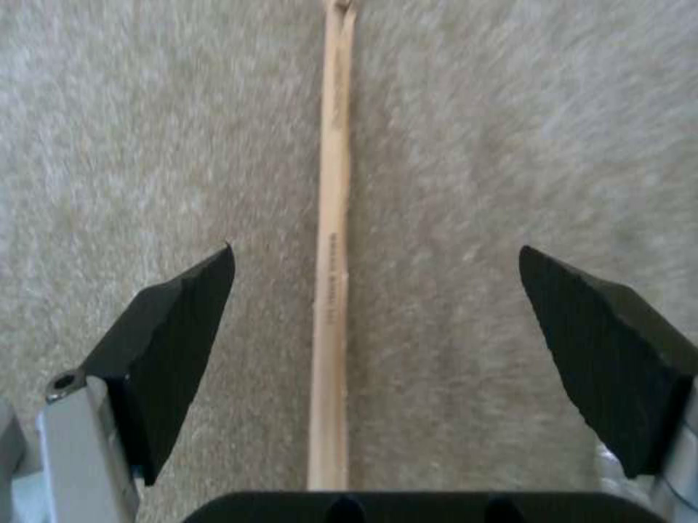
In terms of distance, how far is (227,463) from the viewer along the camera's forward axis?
194 millimetres

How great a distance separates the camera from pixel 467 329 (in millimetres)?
192

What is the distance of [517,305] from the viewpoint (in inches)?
7.56

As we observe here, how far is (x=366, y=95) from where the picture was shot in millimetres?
235

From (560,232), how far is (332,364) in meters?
0.14

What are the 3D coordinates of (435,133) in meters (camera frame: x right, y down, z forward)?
(0.054, -0.061, 0.223)

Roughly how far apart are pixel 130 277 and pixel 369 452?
0.560 ft

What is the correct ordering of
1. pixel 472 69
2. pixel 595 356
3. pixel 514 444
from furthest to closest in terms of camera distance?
1. pixel 472 69
2. pixel 514 444
3. pixel 595 356

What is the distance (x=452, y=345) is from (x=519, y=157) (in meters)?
0.10

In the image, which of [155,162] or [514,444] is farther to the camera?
[155,162]

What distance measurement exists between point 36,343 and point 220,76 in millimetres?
176

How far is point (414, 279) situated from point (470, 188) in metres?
0.05

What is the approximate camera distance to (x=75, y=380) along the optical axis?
6.9cm

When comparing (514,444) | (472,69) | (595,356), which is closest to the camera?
(595,356)

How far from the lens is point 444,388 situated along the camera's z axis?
18.6 centimetres

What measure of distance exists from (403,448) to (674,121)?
211 mm

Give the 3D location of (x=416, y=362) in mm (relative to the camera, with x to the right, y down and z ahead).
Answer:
(36, 41, 191)

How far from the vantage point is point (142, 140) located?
9.77 inches

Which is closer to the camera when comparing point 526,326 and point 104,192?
point 526,326

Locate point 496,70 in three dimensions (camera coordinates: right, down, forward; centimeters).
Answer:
(9.5, -9.4, 22.7)

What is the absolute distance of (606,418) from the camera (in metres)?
0.09

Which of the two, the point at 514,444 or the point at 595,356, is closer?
the point at 595,356

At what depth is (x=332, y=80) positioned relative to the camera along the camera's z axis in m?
0.24
